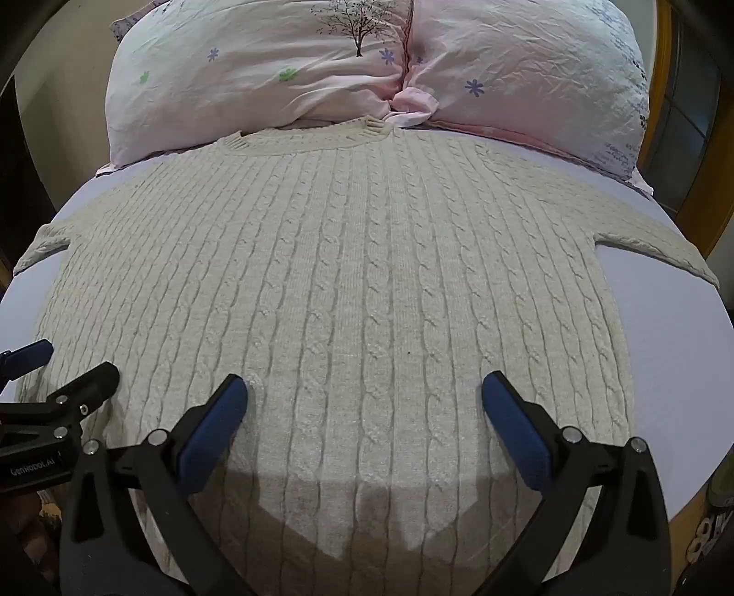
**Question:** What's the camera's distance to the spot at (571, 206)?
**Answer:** About 0.213 m.

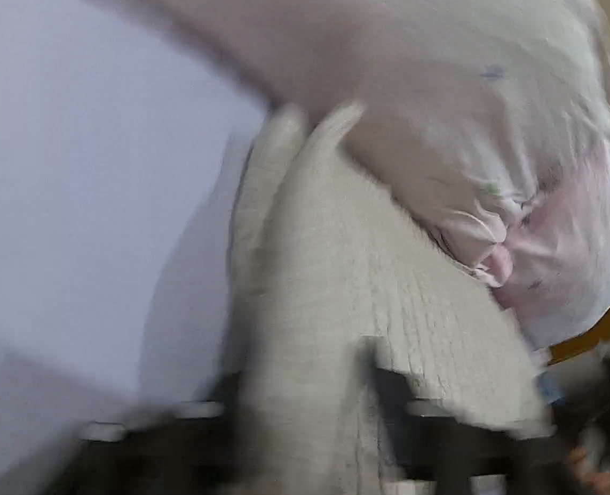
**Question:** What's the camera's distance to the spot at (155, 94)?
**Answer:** About 0.120 m.

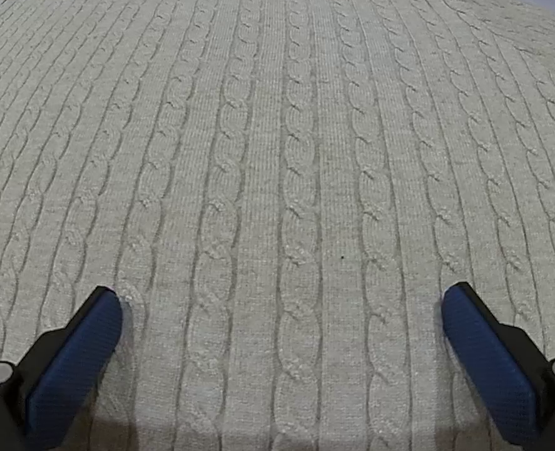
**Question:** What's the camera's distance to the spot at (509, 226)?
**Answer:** About 0.135 m.

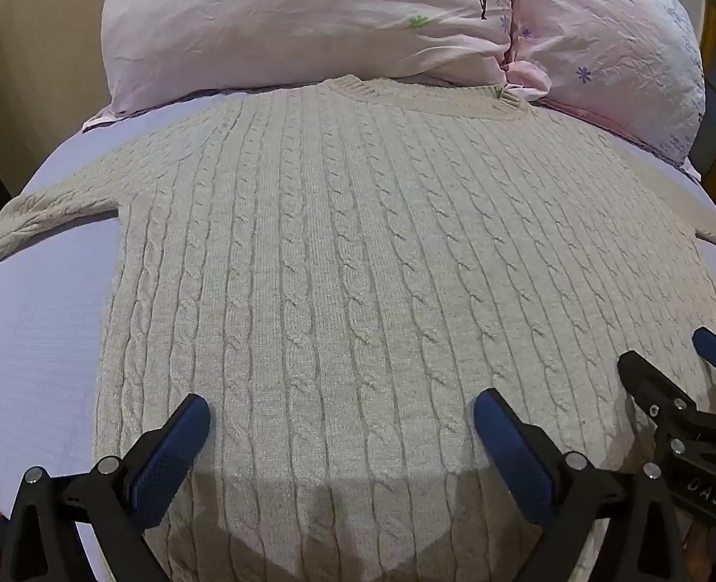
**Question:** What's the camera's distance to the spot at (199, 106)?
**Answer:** About 0.270 m.

